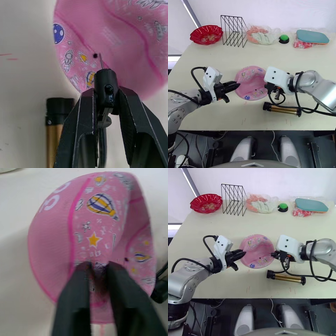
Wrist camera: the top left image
real distance the spot at (52, 134) to the spot at (133, 93) (centimetres):
15.3
the spot at (129, 121) z distance from camera (centimetres):
6.5
farther from viewpoint the spot at (52, 134) vs the spot at (146, 130):
spot at (52, 134)
the spot at (133, 93) range from camera (centimetres):
8.1
measured depth of the spot at (134, 133) (centimetres):
5.9
